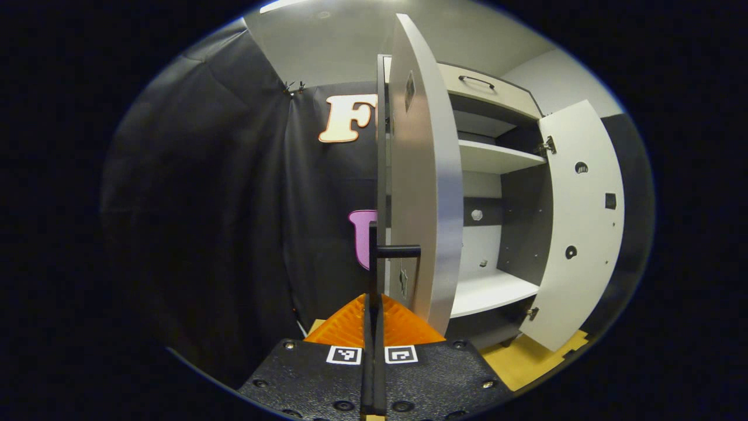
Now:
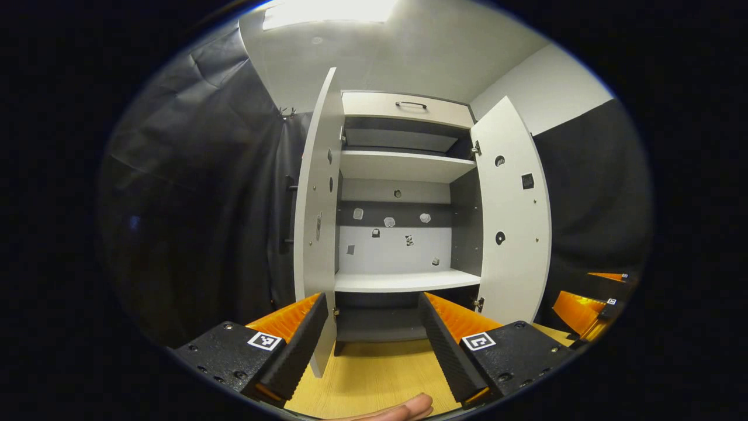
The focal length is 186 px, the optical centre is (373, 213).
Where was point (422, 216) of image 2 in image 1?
[473, 213]
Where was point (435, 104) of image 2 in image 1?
[502, 86]
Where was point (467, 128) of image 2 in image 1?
[535, 119]
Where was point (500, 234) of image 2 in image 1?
[572, 248]
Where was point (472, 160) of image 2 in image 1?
[542, 157]
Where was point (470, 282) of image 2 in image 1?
[530, 293]
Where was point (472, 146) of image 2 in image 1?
[542, 141]
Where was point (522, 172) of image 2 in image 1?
[606, 189]
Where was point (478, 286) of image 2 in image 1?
[535, 296]
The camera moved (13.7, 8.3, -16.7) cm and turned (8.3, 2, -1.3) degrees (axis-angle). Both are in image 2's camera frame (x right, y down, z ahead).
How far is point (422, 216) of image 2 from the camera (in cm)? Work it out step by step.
Same point in image 1: (473, 213)
Lens distortion: too large to triangulate
Estimated depth ~ 78.2 cm
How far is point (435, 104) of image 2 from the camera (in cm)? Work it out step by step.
Same point in image 1: (502, 86)
Lens distortion: too large to triangulate
Estimated depth ~ 55.8 cm
